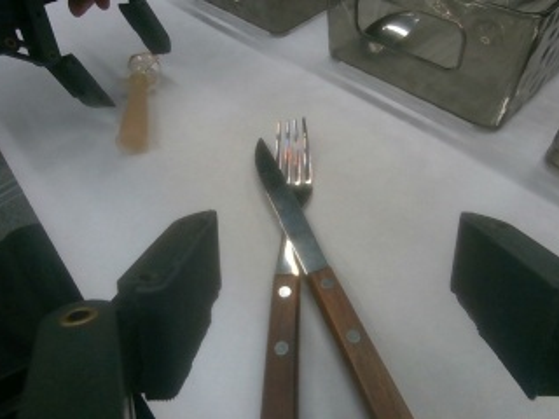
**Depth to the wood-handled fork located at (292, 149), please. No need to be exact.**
25cm

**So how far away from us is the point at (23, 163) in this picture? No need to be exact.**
28cm

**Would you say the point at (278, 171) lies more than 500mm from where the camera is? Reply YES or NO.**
NO

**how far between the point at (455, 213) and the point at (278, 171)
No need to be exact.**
10cm

